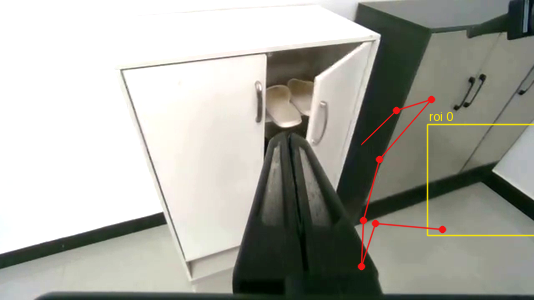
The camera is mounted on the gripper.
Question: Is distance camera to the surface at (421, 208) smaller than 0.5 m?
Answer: Nope

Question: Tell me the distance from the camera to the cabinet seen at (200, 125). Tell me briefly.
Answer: About 0.506 m.

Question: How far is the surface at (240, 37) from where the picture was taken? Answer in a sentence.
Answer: It's 0.485 m away.

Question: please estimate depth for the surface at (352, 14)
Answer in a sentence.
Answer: That's 0.783 m.

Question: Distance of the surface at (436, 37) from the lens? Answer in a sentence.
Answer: I'd estimate 0.602 m.

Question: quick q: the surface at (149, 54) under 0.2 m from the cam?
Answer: Nope

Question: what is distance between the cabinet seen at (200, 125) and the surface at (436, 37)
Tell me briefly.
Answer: Roughly 0.552 m.

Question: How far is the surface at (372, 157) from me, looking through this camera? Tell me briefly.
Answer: 0.862 m or so.

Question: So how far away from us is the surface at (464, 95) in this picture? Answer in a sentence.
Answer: I'd say 0.771 m.

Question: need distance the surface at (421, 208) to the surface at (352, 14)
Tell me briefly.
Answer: Estimated: 0.826 m.

